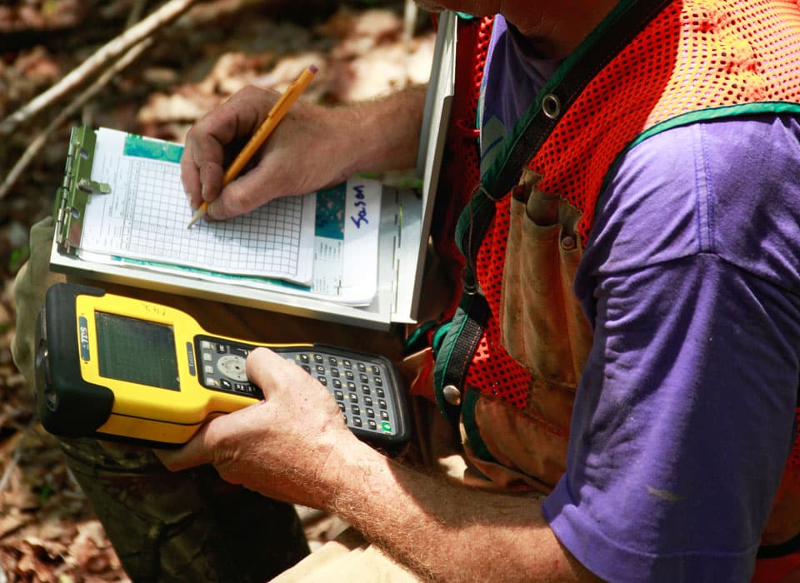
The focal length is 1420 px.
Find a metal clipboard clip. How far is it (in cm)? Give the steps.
Pixel: (75, 189)
Endpoints: (65, 252), (85, 126)
Apparent size = √((85 − 65)² + (252 − 126)²) = 128 px
Actual size ≈ 9.6 cm
Depth = focal length × actual size / apparent size = 1420 × 9.6 / 128 = 106.5 cm
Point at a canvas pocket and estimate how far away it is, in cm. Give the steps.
Pixel: (543, 286)
Endpoints: (532, 171), (552, 383)
Apparent size = √((552 − 532)² + (383 − 171)²) = 213 px
Actual size ≈ 13.6 cm
Depth = focal length × actual size / apparent size = 1420 × 13.6 / 213 = 90.7 cm
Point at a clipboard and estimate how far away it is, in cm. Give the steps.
Pixel: (390, 245)
Endpoints: (50, 258), (433, 201)
Apparent size = √((433 − 50)² + (258 − 201)²) = 387 px
Actual size ≈ 29.2 cm
Depth = focal length × actual size / apparent size = 1420 × 29.2 / 387 = 107.1 cm
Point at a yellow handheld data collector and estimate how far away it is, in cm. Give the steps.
Pixel: (178, 373)
Endpoints: (38, 356), (402, 400)
Apparent size = √((402 − 38)² + (400 − 356)²) = 367 px
Actual size ≈ 25.5 cm
Depth = focal length × actual size / apparent size = 1420 × 25.5 / 367 = 98.7 cm
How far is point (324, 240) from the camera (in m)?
1.106
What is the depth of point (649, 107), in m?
0.831
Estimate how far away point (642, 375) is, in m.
0.815
